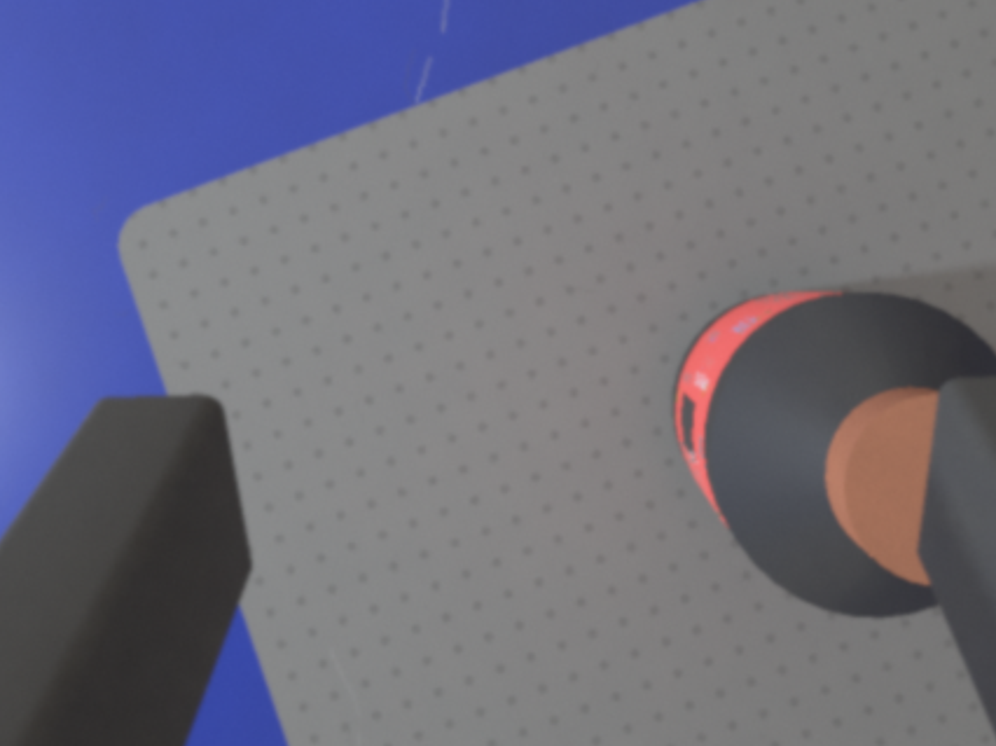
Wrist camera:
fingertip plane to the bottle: 2.8 in
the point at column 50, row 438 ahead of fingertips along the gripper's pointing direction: 6.6 in
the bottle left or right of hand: right
